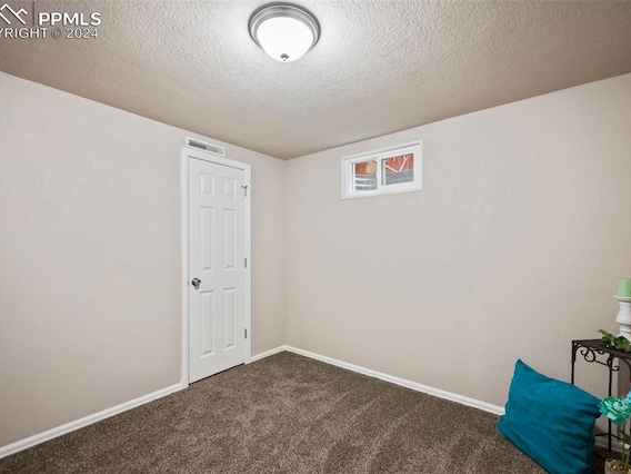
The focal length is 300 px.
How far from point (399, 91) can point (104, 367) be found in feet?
10.3

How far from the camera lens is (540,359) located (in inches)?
89.1

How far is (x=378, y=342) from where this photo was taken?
10.3 feet

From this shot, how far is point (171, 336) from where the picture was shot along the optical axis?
2.86 metres

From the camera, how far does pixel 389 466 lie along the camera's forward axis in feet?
6.10

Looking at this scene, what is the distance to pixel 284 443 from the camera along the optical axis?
2.08m

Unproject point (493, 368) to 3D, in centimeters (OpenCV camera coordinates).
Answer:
(147, 108, 247)

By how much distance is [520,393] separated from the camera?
6.71ft

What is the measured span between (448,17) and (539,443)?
2.49m

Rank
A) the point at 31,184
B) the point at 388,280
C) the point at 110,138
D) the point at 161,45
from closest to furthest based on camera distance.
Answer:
1. the point at 161,45
2. the point at 31,184
3. the point at 110,138
4. the point at 388,280

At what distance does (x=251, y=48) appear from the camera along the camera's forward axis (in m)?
1.73

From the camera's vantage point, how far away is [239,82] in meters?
2.10

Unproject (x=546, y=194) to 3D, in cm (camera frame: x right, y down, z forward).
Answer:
(174, -32, 226)

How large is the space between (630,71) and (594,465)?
2.51m

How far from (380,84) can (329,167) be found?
1.53m

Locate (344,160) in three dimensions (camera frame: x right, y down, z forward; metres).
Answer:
(0.34, -0.87, 3.45)

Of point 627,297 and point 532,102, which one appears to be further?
point 532,102

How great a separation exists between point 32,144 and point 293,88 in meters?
1.86

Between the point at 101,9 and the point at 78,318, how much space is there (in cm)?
206

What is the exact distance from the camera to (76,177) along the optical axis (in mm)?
2300

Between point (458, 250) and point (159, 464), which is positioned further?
point (458, 250)

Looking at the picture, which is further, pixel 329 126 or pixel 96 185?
pixel 329 126

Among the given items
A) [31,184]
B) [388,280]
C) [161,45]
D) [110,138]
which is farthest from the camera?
[388,280]
